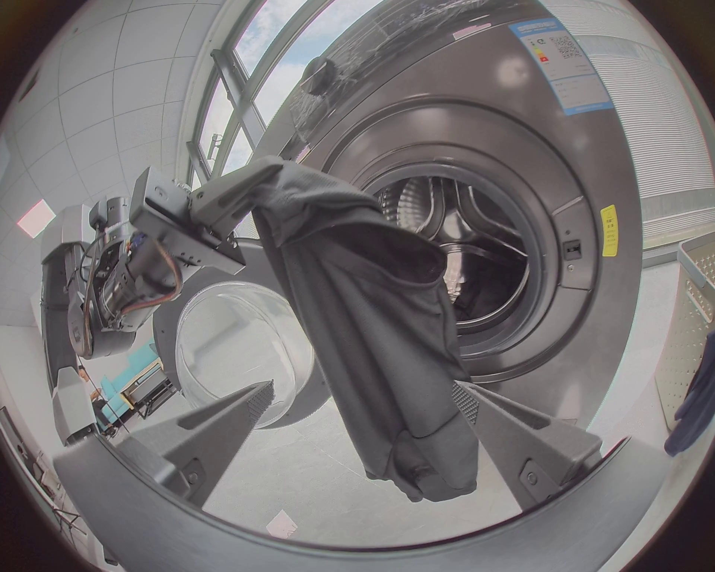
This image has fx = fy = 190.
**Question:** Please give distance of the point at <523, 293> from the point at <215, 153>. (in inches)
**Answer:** 112.3 in

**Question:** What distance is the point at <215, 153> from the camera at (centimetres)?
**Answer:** I'd estimate 166.1 cm.

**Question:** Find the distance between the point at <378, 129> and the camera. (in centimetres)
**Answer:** About 20.3 cm from the camera.

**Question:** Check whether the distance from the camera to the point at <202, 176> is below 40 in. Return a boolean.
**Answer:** False

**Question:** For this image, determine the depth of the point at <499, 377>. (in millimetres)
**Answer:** Roughly 271 mm.

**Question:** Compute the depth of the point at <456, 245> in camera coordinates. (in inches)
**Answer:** It's roughly 19.2 in from the lens.

